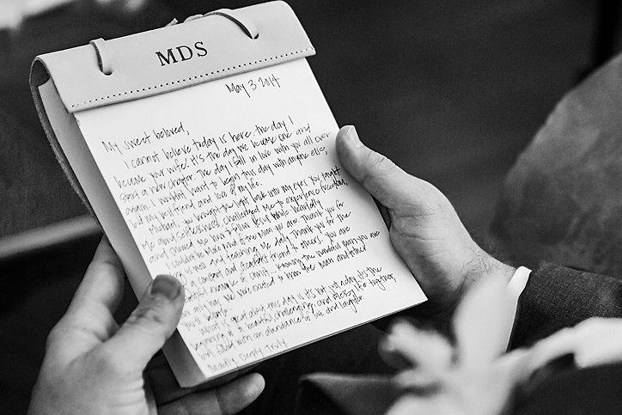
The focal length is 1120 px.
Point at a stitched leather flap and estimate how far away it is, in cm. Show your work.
Position in the image: (173, 56)
Edges: (33, 84), (301, 30)
Size in pixels = sqrt((301 - 33)^2 + (84 - 30)^2) = 273 px
Actual size ≈ 14.0 cm
Distance from the camera = focal length * actual size / size in pixels = 1120 * 14.0 / 273 = 57.4 cm
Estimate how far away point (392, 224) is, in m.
0.60
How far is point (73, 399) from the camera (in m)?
0.50
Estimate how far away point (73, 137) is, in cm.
55.1
